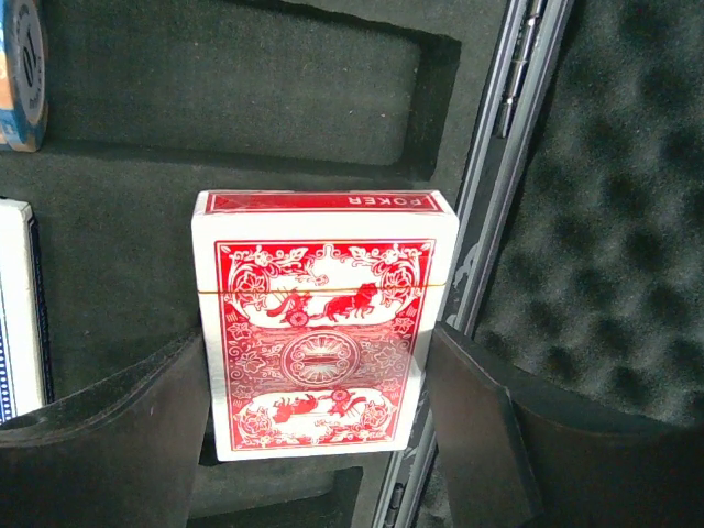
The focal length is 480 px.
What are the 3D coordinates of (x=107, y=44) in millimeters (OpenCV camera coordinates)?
(-63, -56, 119)

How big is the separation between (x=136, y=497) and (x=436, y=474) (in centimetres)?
17.4

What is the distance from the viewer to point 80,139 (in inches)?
4.87

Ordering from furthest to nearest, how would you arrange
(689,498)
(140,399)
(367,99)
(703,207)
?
(703,207)
(367,99)
(140,399)
(689,498)

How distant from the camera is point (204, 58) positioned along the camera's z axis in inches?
5.07

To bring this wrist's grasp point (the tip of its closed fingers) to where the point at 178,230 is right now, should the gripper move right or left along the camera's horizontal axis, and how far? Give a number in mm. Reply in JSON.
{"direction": "left", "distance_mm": 38}

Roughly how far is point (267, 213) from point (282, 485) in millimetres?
146

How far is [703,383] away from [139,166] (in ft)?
0.75

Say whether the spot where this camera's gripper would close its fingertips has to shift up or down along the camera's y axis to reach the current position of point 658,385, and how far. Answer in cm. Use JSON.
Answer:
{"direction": "down", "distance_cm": 3.1}

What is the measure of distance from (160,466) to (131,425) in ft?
0.06

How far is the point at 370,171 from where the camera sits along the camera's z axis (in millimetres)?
153

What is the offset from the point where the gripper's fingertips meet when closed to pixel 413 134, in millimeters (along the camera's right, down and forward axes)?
(30, -63, 9)

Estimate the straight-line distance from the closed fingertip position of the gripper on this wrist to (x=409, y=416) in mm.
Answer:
39

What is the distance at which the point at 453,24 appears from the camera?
0.14 m

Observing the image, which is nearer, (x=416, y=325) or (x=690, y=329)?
(x=416, y=325)

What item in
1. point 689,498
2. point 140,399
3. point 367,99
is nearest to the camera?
point 689,498

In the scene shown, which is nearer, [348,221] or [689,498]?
[689,498]

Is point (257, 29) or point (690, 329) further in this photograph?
point (690, 329)

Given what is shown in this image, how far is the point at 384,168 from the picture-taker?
15.8 centimetres

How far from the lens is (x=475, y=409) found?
3.71 inches

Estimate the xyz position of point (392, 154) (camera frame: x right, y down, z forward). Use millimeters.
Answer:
(13, -36, 160)

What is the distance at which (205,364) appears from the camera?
0.12 meters

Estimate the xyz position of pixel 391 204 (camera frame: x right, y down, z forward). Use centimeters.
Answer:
(0.9, -1.5, 11.8)

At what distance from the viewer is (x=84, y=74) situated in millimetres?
119

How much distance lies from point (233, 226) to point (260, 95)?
0.05 meters

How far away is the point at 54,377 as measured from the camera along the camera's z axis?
0.437ft
